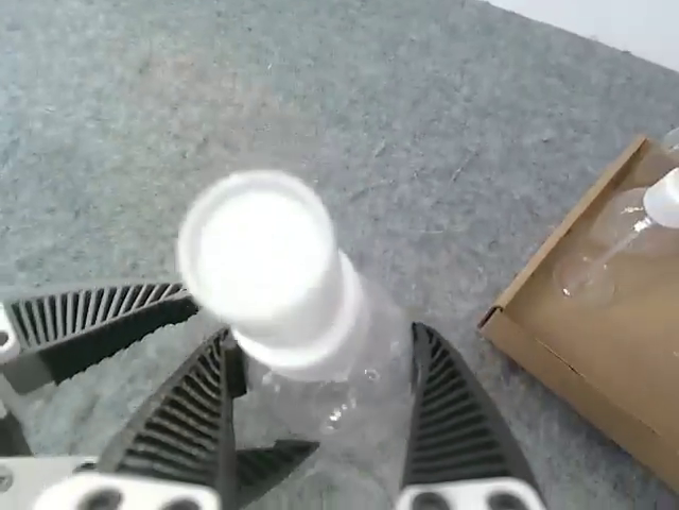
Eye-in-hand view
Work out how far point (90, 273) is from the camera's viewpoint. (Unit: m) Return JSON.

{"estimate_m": 0.368}

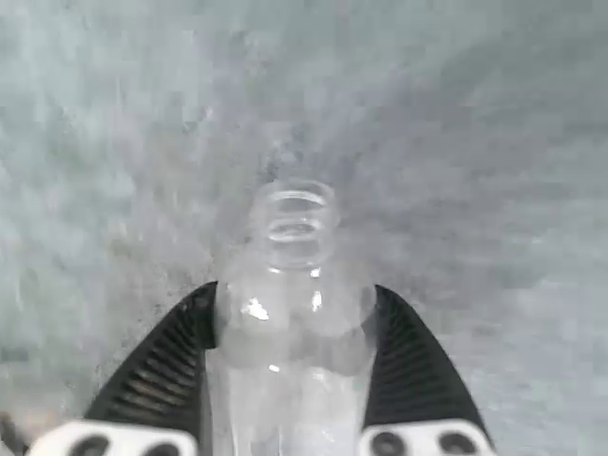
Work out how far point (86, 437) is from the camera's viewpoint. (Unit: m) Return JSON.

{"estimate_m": 0.073}

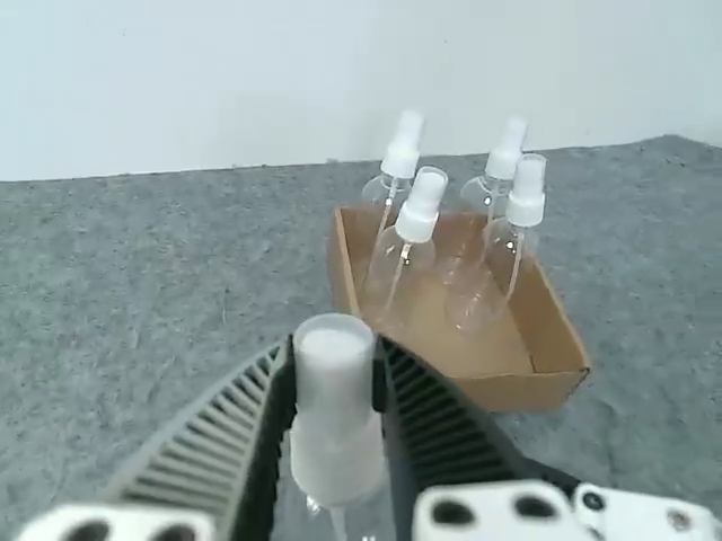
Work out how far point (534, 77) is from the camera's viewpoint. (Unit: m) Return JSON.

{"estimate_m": 0.515}

